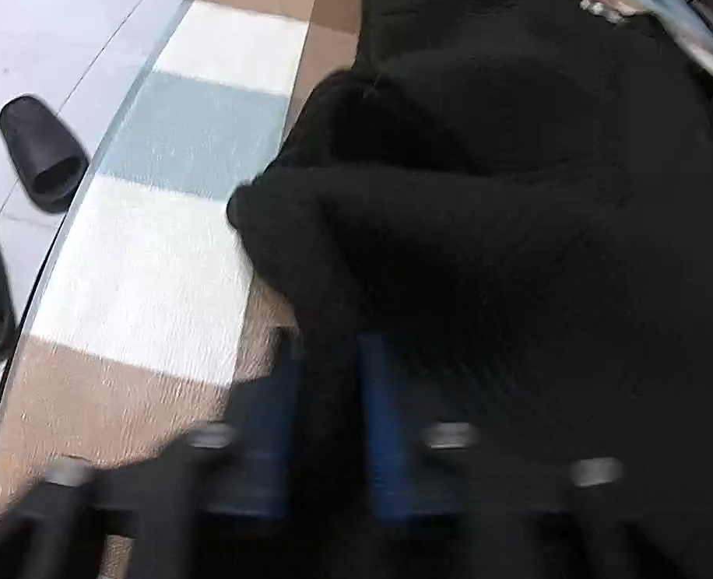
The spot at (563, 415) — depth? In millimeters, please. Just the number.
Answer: 157
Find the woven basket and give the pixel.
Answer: not visible
